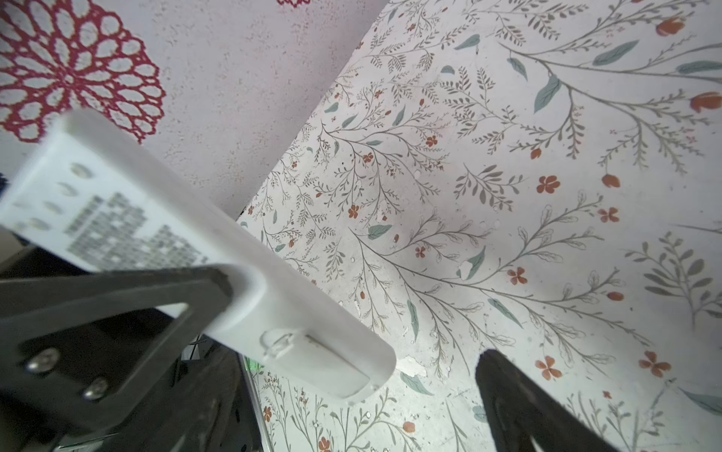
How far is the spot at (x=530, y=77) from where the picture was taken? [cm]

26.0 centimetres

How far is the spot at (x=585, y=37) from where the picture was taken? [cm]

24.2 centimetres

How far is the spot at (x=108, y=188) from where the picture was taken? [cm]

8.2 centimetres

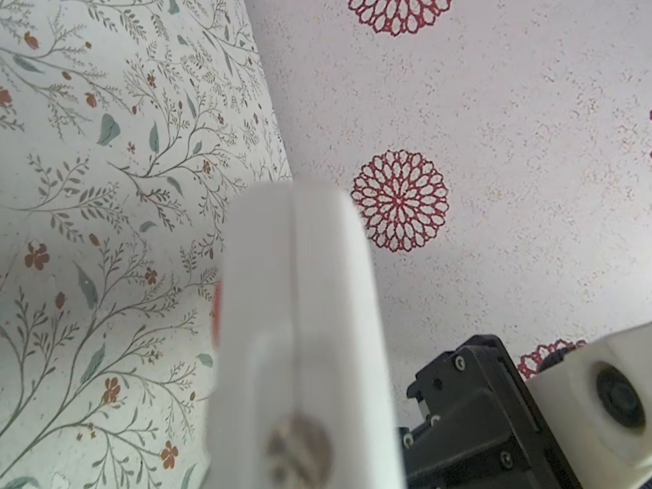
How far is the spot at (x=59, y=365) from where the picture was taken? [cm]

26.8 centimetres

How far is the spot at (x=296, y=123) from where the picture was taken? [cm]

82.7 centimetres

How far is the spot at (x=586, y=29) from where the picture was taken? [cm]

69.1 centimetres

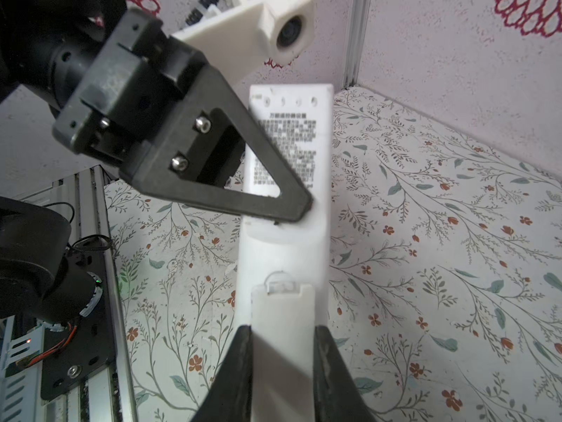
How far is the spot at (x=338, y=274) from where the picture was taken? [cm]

33.0 centimetres

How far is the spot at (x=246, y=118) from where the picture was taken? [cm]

11.5 centimetres

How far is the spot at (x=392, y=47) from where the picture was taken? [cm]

61.0 centimetres

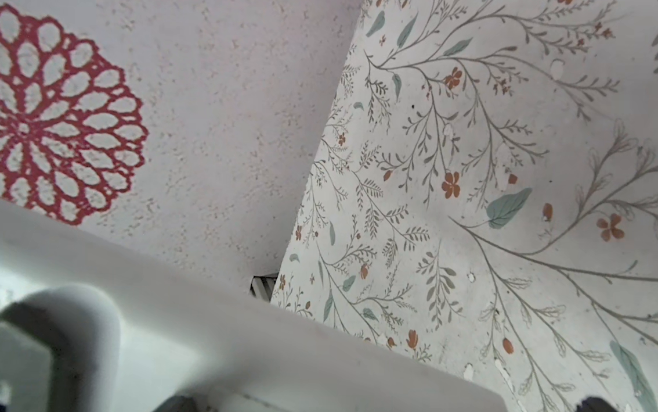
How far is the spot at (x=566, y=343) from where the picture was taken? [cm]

17.3 centimetres

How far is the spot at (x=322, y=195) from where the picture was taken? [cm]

43.8 centimetres

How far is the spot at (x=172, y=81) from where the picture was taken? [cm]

46.8 centimetres

